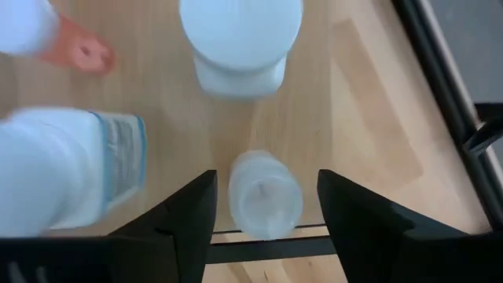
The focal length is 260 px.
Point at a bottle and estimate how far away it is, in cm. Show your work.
Location: (74, 150)
Edge pixels: (73, 108), (73, 227)
Size in the image = 227 - 108 = 119 px
True size ≈ 5.0 cm
Distance from the camera = focal length * true size / size in the image = 260 * 5.0 / 119 = 10.9 cm
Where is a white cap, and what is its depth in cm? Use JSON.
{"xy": [28, 16], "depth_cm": 10.2}
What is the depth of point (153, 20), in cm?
18.0
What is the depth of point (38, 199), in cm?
9.7
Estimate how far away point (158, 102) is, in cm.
18.4
